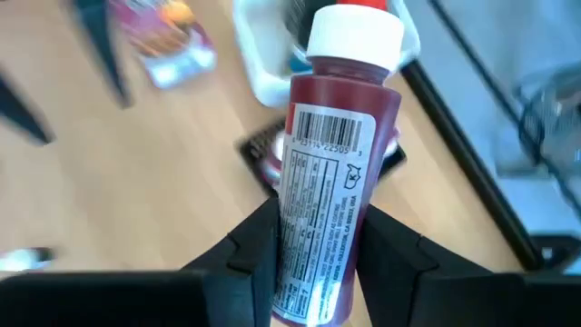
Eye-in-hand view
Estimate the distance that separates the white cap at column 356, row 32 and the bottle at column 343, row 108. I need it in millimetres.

20

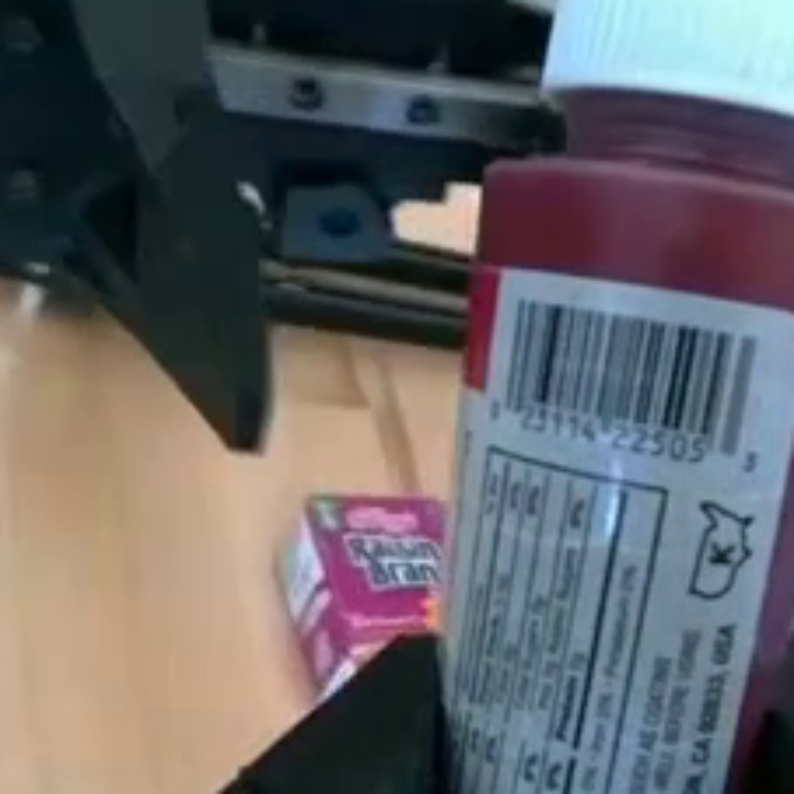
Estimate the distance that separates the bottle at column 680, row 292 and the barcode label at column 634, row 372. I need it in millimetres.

6

